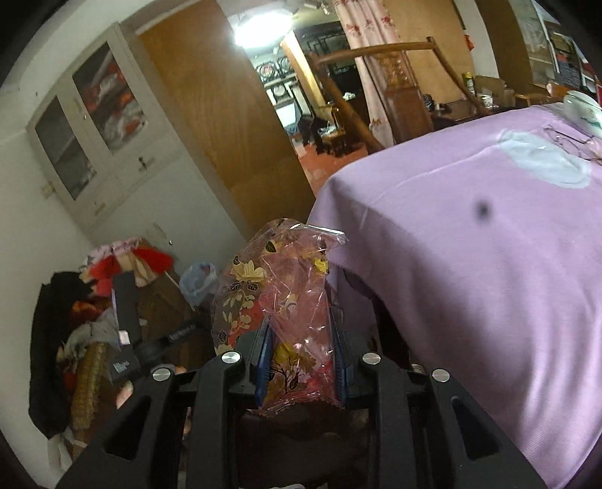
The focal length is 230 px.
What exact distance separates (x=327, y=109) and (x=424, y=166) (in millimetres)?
3418

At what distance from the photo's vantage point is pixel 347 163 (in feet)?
8.465

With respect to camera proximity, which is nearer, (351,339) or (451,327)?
(351,339)

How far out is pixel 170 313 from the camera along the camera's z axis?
39.86 inches

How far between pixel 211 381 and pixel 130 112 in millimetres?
1246

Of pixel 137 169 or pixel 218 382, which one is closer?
pixel 218 382

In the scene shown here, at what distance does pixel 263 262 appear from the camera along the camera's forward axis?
136mm

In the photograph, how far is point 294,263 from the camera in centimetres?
13.2

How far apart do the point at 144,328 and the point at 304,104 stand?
3.828 metres

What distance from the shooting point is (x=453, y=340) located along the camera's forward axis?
0.356 feet

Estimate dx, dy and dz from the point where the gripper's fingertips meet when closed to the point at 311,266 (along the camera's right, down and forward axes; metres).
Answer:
(0.004, -0.031, 0.001)

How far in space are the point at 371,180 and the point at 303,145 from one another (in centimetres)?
383.0

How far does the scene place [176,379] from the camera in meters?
0.066

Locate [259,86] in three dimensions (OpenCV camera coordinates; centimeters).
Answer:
(-26.8, -105.2, 113.3)

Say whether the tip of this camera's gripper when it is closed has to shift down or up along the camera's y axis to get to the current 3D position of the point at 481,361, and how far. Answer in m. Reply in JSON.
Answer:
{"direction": "down", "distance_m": 0.019}

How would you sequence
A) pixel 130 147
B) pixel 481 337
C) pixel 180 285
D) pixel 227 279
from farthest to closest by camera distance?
pixel 180 285, pixel 130 147, pixel 227 279, pixel 481 337

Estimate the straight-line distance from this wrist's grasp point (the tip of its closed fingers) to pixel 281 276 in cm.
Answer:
2.9

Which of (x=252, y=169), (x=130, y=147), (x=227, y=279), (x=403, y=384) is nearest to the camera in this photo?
(x=403, y=384)

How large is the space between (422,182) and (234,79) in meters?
1.436

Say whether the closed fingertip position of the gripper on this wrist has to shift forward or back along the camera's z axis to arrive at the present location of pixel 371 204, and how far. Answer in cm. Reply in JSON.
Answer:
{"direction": "forward", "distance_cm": 6.5}

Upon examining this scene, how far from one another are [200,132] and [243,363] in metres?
1.516

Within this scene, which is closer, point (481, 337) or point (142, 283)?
point (481, 337)

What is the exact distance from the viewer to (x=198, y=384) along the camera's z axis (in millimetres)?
61

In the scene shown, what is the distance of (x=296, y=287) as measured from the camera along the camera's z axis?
0.122 m

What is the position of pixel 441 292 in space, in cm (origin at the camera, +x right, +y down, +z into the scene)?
(8.4, 2.1, 12.1)

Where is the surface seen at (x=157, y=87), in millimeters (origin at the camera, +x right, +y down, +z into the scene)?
(-755, -883, 782)

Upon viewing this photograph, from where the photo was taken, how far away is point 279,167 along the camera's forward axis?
1483 mm
